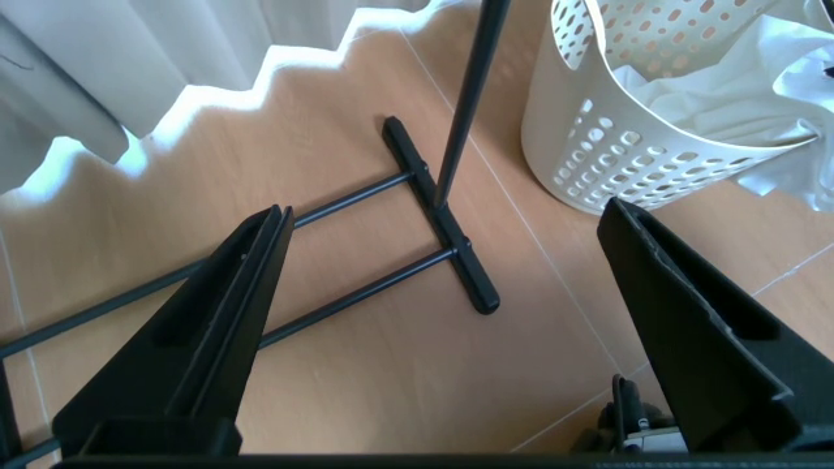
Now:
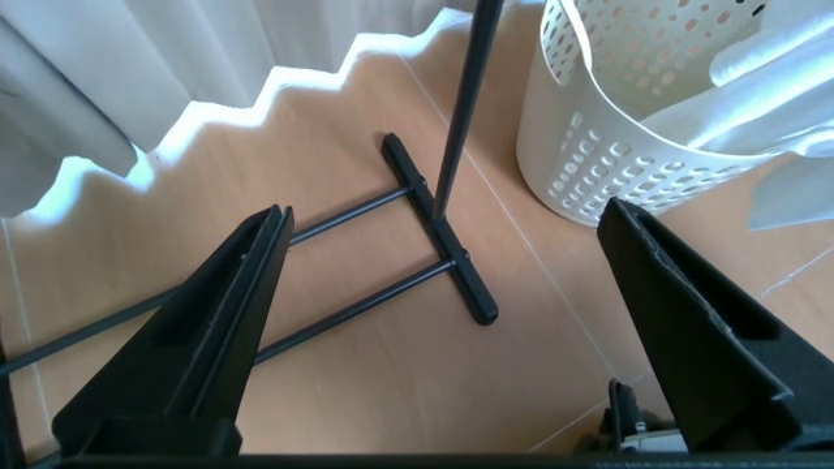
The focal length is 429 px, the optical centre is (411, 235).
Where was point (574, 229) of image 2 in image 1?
[578, 218]
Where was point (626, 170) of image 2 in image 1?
[635, 159]
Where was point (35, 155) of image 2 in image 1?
[24, 136]
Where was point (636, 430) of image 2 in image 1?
[639, 427]
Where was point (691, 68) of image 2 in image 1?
[704, 52]
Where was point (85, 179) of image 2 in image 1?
[76, 160]
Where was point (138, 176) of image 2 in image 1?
[130, 162]
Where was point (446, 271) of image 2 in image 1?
[447, 259]
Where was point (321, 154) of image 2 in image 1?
[320, 137]
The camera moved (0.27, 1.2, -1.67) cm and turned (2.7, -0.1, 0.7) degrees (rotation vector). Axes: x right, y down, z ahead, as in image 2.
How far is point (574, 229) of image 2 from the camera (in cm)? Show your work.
Same point in image 1: (578, 218)
Lens distortion: small
Corrected for the turn = (578, 218) rotated by (-2.7, 0.1, -0.7) degrees = (579, 236)
Shift in y = 236 - 229 = 7 px, too small to triangulate
Estimated depth: about 81.5 cm
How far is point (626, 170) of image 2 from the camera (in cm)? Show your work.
Same point in image 1: (635, 159)
Lens distortion: small
Corrected for the turn = (635, 159) rotated by (-2.7, 0.1, -0.7) degrees = (633, 177)
Shift in x = 633 - 626 = 7 px, too small to triangulate
Estimated depth: about 59.1 cm
